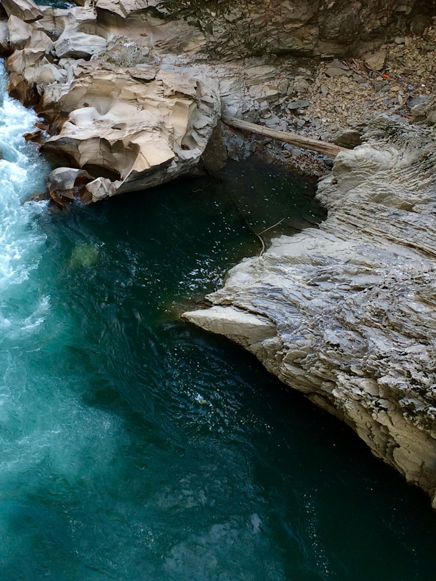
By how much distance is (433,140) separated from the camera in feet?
50.1

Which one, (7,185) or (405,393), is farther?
(7,185)

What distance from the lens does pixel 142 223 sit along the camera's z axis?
594 inches

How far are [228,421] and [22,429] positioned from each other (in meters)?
3.29

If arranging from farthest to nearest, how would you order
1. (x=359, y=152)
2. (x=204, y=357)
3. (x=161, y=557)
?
(x=359, y=152) → (x=204, y=357) → (x=161, y=557)

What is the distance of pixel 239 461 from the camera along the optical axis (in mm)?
11632

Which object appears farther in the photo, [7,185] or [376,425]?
[7,185]

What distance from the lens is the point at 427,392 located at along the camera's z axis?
412 inches

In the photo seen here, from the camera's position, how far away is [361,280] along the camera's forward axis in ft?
39.7

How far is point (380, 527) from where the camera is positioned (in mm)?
11517

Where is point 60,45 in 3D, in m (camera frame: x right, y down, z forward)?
(-3.81, -5.91, 16.85)

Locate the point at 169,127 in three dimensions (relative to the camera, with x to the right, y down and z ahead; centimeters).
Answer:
(-107, -358, 1568)

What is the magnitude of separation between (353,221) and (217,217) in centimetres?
309

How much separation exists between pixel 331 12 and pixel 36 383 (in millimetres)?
13022

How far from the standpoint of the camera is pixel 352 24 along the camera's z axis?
1921cm

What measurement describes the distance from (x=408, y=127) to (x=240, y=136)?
4.15m

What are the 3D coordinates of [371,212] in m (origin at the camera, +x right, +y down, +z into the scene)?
(2.96, -1.53, 14.22)

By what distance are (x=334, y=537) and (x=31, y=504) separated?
14.3 feet

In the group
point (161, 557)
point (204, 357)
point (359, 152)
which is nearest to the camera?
point (161, 557)

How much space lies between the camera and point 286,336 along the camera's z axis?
39.7ft

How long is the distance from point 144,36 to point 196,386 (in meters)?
10.4

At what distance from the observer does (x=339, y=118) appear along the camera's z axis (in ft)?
60.8

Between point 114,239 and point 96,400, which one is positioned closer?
point 96,400
